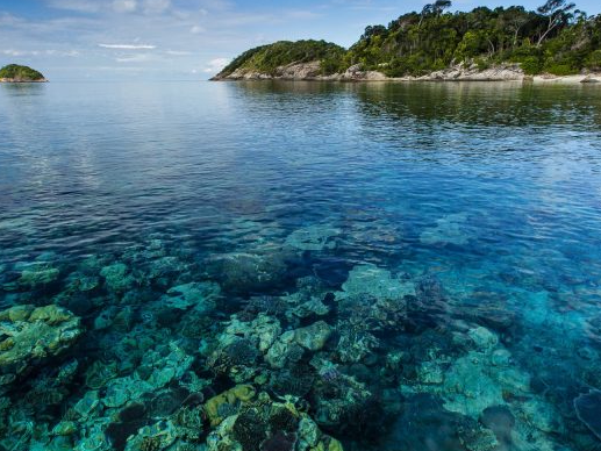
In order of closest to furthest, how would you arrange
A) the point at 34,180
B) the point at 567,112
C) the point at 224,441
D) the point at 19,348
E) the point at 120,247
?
the point at 224,441
the point at 19,348
the point at 120,247
the point at 34,180
the point at 567,112

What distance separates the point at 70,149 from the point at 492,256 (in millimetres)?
47498

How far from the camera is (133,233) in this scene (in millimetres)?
22939

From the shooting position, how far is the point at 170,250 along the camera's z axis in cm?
2069

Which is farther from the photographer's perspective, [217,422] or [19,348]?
[19,348]

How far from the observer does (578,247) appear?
18851 millimetres

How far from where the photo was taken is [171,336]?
14242mm

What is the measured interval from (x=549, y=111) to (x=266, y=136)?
55950 millimetres

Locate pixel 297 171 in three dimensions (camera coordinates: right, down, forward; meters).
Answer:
(-0.20, -4.92, 36.04)

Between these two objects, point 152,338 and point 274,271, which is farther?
point 274,271

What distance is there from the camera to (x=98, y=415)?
1102cm

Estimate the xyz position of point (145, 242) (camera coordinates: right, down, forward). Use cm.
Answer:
(-817, 91, 2169)

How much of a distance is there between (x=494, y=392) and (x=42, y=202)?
29602 mm

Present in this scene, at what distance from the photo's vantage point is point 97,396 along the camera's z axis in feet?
38.2

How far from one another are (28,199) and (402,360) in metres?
28.6

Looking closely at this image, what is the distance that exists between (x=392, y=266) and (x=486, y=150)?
3053cm

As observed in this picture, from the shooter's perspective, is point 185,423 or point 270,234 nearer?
point 185,423

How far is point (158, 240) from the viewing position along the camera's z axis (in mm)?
21977

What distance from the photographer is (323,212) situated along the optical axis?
25.5m

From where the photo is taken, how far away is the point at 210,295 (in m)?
16.7

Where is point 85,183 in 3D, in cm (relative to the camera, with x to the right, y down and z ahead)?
(-1720, -341, 3315)

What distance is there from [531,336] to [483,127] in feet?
169

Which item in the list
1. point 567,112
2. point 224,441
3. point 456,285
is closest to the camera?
point 224,441
